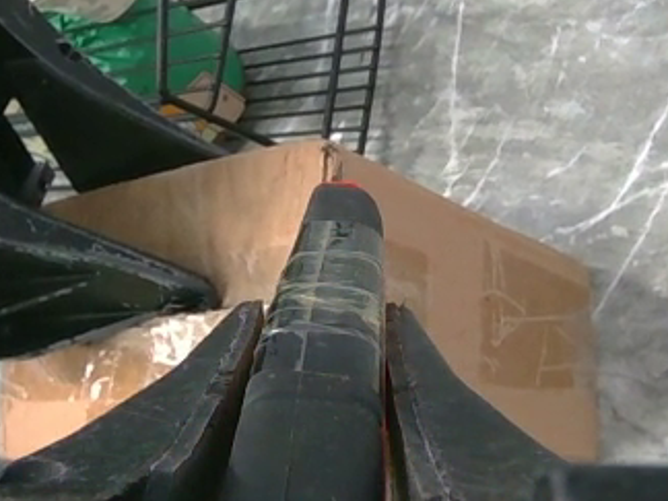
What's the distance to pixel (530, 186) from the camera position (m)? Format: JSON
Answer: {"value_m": 0.443}
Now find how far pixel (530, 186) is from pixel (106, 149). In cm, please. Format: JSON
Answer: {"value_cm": 23.7}
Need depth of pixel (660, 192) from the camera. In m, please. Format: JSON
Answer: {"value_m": 0.398}
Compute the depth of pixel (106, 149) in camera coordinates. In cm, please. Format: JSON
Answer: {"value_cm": 30.7}
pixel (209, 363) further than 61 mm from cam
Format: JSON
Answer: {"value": true}
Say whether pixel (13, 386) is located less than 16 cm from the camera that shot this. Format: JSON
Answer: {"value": false}
